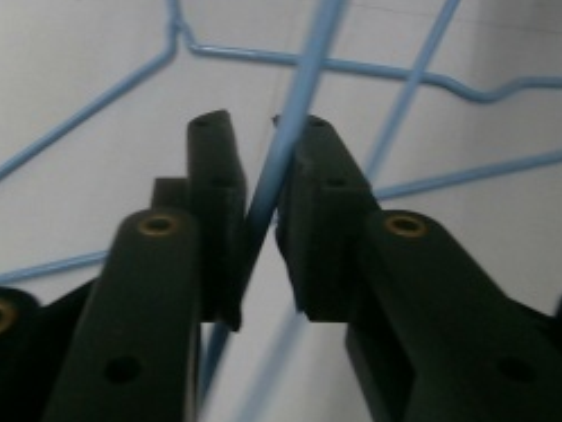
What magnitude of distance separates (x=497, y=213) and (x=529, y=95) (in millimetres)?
61

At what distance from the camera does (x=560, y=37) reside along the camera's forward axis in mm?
251

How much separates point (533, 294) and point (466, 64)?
111 mm

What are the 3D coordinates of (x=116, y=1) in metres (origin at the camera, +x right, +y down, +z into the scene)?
(-0.093, -0.118, 0.262)

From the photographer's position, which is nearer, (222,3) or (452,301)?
(452,301)

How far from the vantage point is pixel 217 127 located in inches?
4.23

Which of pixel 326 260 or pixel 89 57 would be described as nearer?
pixel 326 260

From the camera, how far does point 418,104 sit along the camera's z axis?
243 millimetres

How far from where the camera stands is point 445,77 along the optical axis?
0.799 feet

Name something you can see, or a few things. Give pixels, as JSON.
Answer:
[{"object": "flat hanger", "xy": [68, 125]}]

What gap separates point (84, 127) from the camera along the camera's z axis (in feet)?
0.796

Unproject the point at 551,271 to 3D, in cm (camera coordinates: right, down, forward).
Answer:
(11.3, 2.6, 22.3)

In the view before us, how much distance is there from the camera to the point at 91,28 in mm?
258

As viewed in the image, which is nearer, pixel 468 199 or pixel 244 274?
pixel 244 274

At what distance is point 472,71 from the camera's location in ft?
0.811

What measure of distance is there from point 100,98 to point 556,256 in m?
0.225

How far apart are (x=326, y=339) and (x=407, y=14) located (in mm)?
167

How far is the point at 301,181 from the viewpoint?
93 millimetres
